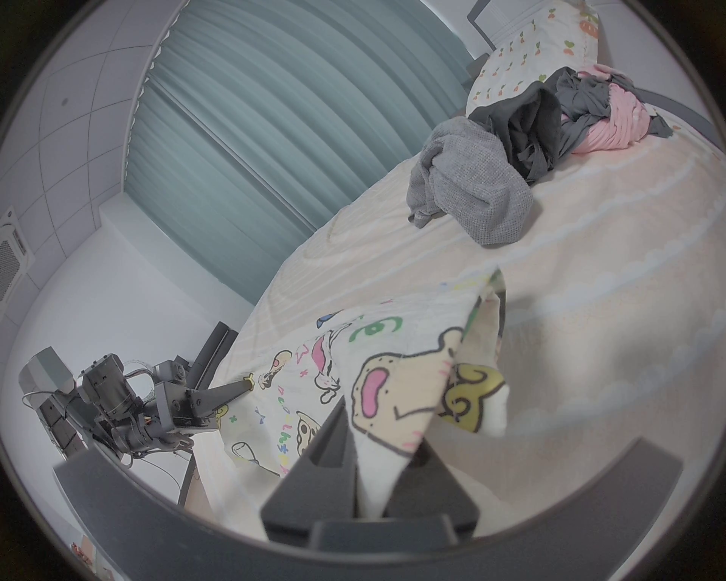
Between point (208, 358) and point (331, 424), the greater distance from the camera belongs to point (208, 358).
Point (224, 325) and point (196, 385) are 2.7 feet apart.
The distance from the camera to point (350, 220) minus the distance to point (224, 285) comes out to -5.0 feet.
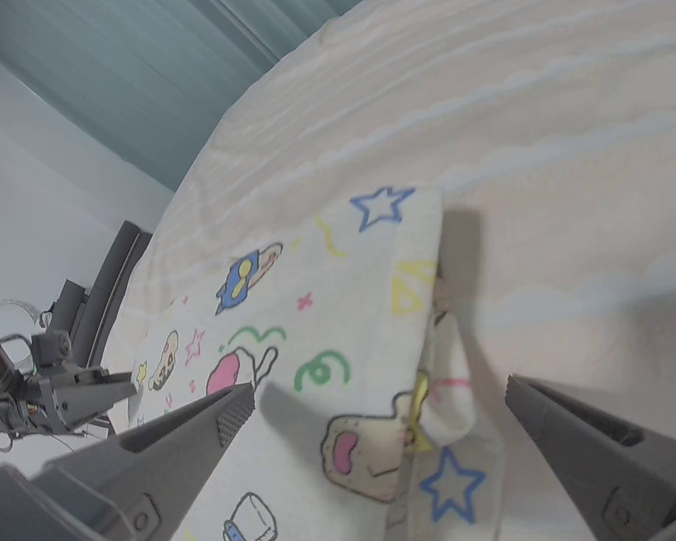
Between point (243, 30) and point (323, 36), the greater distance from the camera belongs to point (243, 30).
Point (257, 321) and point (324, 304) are 0.1 feet apart.
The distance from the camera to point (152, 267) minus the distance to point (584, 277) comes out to 1.8 feet.
